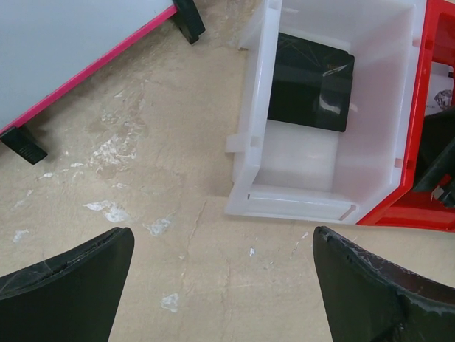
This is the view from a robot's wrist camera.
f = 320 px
Prompt: How far left or right should I steer the arm to line up with the white bin at 295,156?
Response: Right by 6.1 cm.

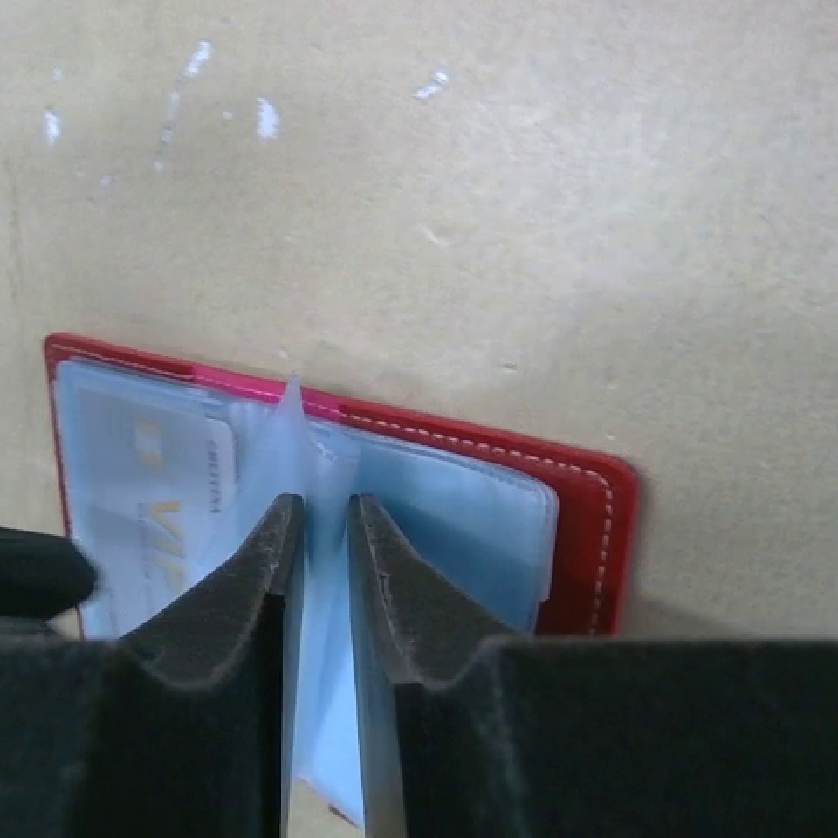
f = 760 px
Prompt: How far left or right should I steer the arm to line up with the silver-grey credit card at 147,507?
Response: Left by 4.5 cm.

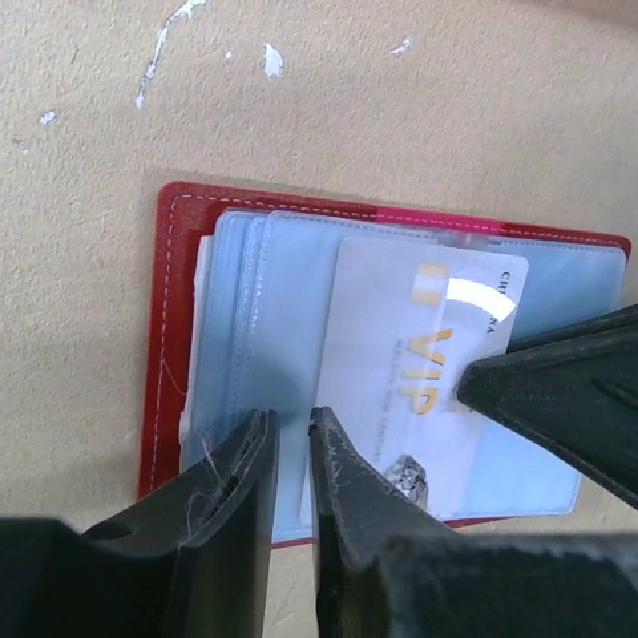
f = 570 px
Prompt: How far left or right should I steer the arm to line up with the dark red card holder at 172,334?
Response: Left by 3.0 cm.

